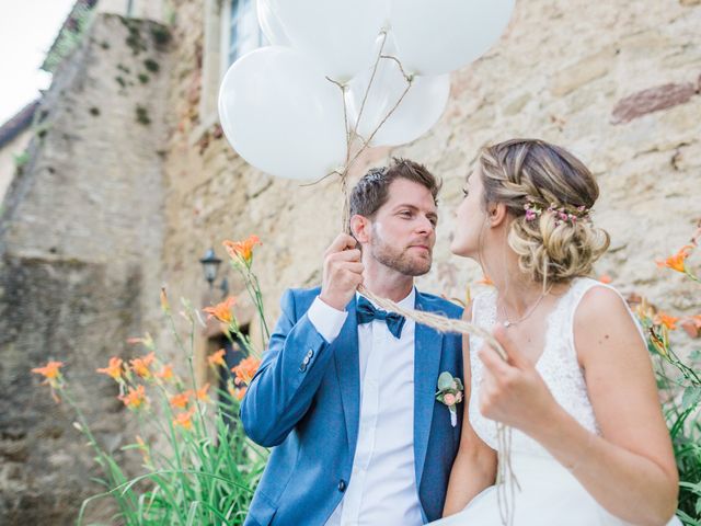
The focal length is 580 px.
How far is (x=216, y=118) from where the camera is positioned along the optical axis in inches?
226

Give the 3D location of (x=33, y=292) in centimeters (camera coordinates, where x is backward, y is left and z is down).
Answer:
(-547, 301, 28)

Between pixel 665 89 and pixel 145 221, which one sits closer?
pixel 665 89

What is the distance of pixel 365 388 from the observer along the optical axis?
1700mm

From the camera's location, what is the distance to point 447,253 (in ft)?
10.7

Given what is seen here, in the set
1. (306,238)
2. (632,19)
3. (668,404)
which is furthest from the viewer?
(306,238)

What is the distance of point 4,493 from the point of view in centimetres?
474

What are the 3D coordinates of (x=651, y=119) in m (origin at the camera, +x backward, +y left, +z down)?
(-2.52, -1.32, -0.63)

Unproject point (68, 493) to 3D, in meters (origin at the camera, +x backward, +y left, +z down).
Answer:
(-5.02, 2.46, 2.01)

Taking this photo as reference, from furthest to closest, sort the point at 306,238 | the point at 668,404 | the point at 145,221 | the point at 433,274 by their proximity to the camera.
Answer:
the point at 145,221 > the point at 306,238 > the point at 433,274 > the point at 668,404

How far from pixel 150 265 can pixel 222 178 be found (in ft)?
4.76

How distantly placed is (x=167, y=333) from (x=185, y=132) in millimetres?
2230

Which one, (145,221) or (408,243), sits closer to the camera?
(408,243)

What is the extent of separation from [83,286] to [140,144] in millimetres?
1760

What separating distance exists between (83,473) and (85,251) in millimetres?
2160

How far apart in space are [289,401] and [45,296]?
15.8ft

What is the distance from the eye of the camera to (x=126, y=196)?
6270 millimetres

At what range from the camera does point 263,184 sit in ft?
16.4

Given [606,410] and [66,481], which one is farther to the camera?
[66,481]

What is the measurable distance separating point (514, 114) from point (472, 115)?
301 millimetres

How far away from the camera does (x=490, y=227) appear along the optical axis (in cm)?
156

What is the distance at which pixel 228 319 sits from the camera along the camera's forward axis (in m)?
2.23

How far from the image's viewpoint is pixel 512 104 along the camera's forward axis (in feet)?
10.3
